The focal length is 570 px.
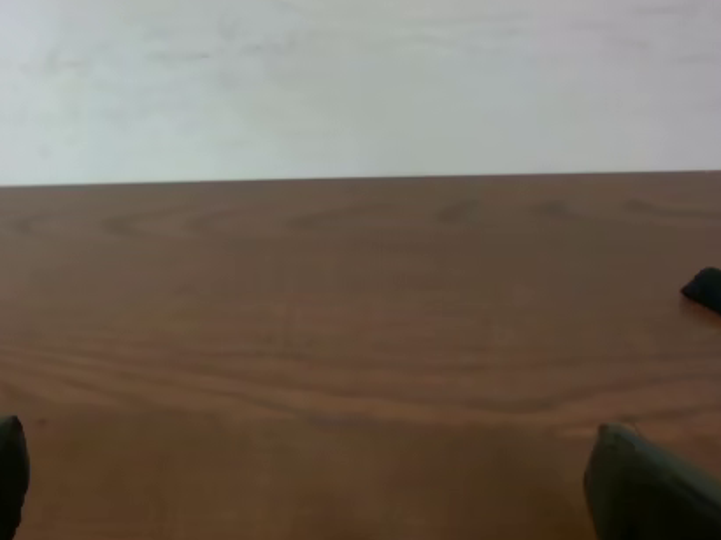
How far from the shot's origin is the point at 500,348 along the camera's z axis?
375 millimetres

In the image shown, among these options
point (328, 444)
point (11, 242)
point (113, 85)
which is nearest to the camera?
point (328, 444)

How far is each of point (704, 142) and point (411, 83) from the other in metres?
0.285

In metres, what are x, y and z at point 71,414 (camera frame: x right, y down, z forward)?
(-0.179, 0.090, 0.337)

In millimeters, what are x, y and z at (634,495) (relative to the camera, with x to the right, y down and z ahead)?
(40, 33, 87)

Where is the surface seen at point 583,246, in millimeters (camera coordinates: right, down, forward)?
(178, -19, 477)

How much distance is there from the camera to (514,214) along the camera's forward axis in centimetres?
52.8

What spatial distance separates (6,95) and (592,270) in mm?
637

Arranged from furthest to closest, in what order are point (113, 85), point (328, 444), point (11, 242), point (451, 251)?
point (113, 85) → point (11, 242) → point (451, 251) → point (328, 444)

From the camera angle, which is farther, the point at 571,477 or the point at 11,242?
the point at 11,242

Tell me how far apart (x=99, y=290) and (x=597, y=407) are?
37.5 centimetres

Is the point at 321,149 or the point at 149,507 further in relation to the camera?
the point at 321,149

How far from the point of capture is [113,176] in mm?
650

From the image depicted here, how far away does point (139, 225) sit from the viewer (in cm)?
55.4

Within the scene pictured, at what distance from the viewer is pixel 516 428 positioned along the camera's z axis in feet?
1.043

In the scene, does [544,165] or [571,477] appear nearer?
[571,477]

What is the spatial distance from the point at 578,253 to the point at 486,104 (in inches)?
7.39

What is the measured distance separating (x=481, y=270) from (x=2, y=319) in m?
0.379

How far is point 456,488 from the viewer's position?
0.940ft

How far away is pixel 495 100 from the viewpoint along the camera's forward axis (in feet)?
1.862

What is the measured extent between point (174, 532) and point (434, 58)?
464 millimetres

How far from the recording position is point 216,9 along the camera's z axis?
1.795 feet

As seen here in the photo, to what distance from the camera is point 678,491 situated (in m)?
0.078
